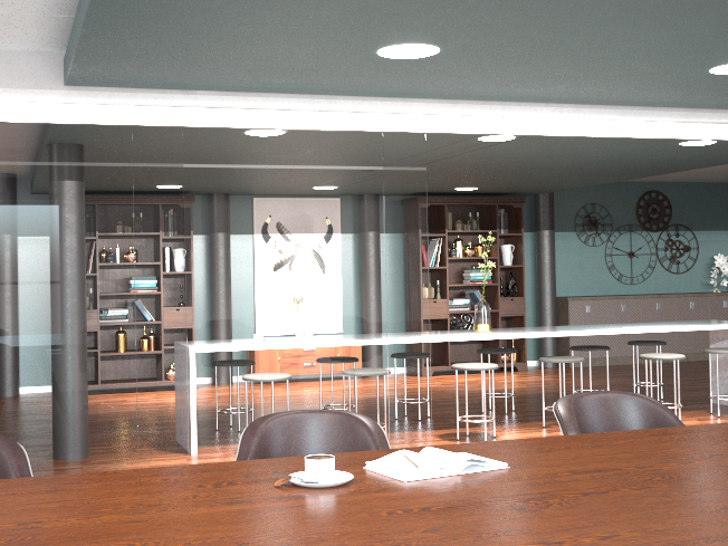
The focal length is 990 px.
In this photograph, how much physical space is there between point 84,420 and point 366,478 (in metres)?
2.69

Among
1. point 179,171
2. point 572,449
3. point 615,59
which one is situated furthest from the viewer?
point 179,171

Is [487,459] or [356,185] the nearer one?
[487,459]

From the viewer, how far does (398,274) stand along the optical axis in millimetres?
5095

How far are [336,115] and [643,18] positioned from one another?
5.99 feet

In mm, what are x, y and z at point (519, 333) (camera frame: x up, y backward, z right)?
(-435, -7233, 1122)

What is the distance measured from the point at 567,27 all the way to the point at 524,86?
45.2 inches

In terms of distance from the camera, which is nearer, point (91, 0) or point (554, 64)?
point (91, 0)

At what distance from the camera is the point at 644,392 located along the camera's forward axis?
9.30 metres

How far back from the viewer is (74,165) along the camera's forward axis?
4.53 metres

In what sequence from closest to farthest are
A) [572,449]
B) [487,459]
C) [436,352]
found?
[487,459] → [572,449] → [436,352]

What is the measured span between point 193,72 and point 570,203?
8.62 m

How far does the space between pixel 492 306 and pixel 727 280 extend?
3.56 metres

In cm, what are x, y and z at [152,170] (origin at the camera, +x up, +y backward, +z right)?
(49, -465, -101)

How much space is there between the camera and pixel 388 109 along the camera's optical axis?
497cm

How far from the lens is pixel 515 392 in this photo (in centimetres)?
944

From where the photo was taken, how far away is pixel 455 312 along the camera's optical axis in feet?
36.3

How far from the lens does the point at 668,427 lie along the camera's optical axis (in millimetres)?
3139

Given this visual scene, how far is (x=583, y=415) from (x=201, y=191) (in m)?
2.32

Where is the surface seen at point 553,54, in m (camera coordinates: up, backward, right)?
(0.89, -4.06, 0.77)

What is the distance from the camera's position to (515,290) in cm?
1149

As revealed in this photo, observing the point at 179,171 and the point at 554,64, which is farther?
the point at 179,171

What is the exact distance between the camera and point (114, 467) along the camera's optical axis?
458cm
